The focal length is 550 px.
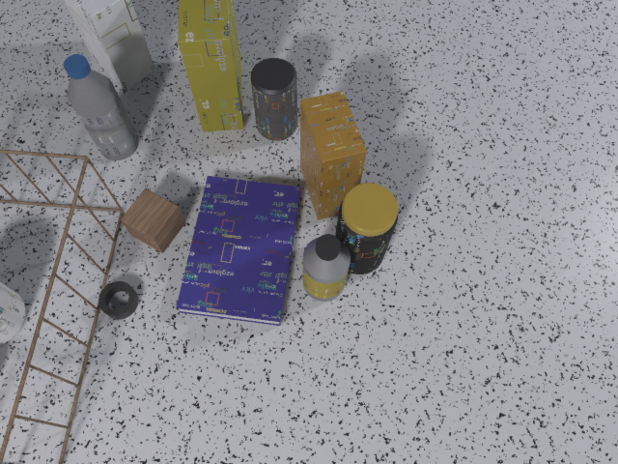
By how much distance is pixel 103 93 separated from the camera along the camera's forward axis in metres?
0.732

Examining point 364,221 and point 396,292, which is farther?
point 396,292

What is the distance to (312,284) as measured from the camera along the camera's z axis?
0.712m

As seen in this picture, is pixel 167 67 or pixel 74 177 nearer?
pixel 74 177

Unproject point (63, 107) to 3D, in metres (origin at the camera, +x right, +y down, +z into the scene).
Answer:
(-0.401, -0.202, 0.889)

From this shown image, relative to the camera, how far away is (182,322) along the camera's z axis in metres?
0.746

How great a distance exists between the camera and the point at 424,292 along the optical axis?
0.769 m

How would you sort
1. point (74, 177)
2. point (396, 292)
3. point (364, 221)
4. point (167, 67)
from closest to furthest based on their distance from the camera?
point (364, 221) → point (396, 292) → point (74, 177) → point (167, 67)

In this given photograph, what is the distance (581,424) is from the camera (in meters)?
0.699

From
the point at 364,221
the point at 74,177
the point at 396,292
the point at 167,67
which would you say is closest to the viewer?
the point at 364,221

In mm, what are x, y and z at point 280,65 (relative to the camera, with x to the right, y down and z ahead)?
(-41, -237, 777)

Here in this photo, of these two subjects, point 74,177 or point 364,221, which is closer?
point 364,221

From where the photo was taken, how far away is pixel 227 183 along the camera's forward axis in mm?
813

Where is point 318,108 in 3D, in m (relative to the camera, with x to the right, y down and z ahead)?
(0.012, -0.156, 0.693)

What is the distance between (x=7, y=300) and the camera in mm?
698

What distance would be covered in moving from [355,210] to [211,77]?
0.942ft

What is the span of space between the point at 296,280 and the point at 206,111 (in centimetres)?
29.2

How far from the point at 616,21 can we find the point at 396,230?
595 millimetres

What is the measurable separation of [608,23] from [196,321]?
885 millimetres

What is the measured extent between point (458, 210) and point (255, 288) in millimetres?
327

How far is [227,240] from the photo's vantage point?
2.542ft

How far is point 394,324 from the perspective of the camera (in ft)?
2.460

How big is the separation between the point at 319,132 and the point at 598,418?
0.512m
